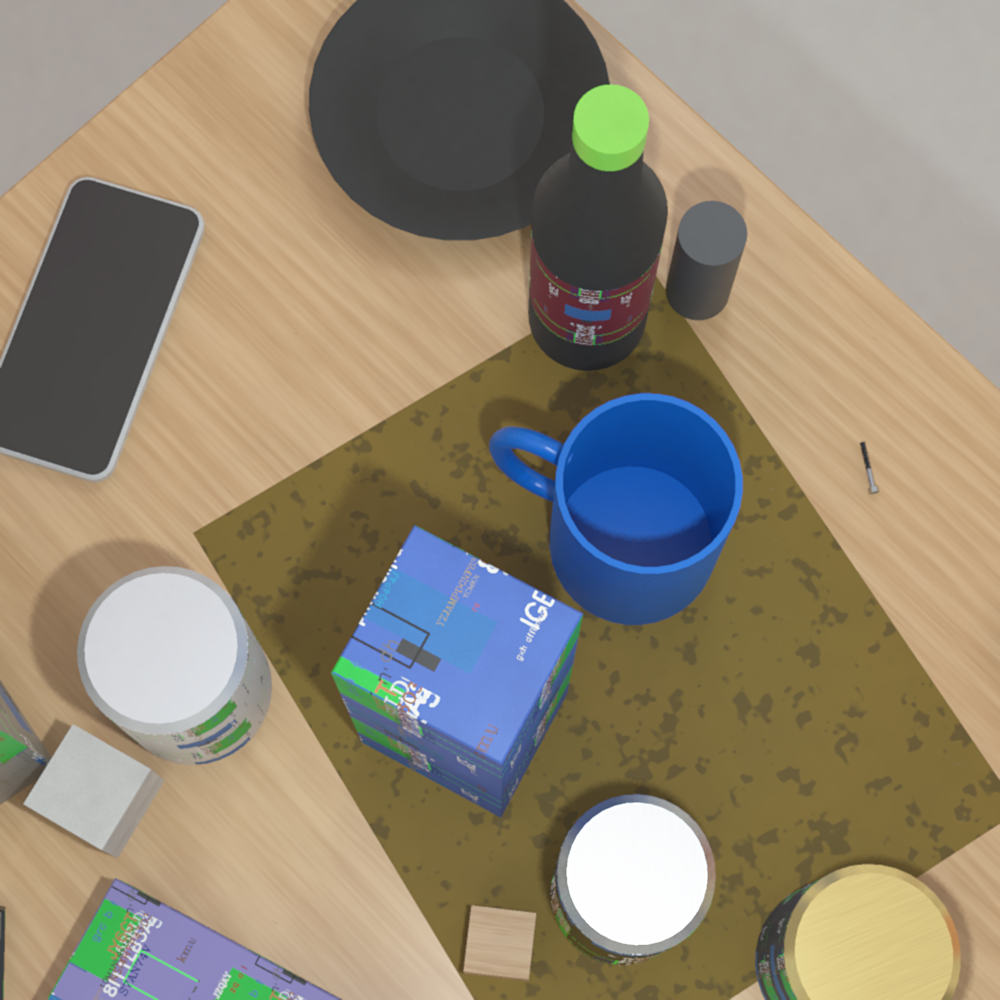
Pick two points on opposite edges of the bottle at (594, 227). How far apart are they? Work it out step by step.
Real size ~ 5.8 cm
Edge pixels: (532, 224), (664, 231)
Size in pixels = sqrt((664 - 532)**2 + (231 - 224)**2) = 132 px
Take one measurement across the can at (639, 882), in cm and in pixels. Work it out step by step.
Real size ~ 6.5 cm
Edge pixels: (559, 856), (709, 906)
Size in pixels = sqrt((709 - 559)**2 + (906 - 856)**2) = 158 px
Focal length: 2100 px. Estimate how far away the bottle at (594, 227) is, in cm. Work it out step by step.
Depth = focal length * real size / size in pixels = 2100 * 5.8 / 132 = 92.3 cm
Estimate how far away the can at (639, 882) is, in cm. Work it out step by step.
Depth = focal length * real size / size in pixels = 2100 * 6.5 / 158 = 86.4 cm
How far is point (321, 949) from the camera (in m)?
0.981
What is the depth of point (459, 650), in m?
0.819
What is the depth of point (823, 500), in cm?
103.6
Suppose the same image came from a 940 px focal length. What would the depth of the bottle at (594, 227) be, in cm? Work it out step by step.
Depth = focal length * real size / size in pixels = 940 * 5.8 / 132 = 41.3 cm
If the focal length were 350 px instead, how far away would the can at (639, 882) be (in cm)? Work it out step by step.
Depth = focal length * real size / size in pixels = 350 * 6.5 / 158 = 14.4 cm
